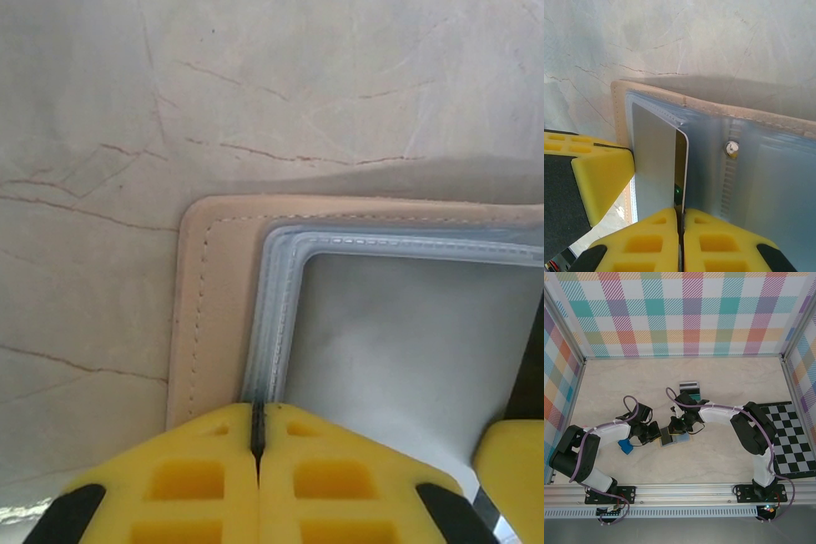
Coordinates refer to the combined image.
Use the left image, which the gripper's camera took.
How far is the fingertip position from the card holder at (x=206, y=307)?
2.9 cm
